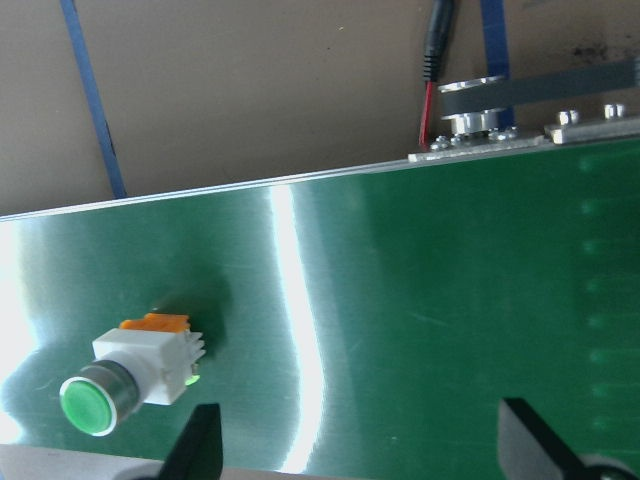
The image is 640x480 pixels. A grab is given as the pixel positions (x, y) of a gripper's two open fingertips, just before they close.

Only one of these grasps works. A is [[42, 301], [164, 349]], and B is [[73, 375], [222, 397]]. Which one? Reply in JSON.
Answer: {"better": "B", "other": "slips"}

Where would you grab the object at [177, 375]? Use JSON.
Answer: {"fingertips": [[86, 356], [199, 374]]}

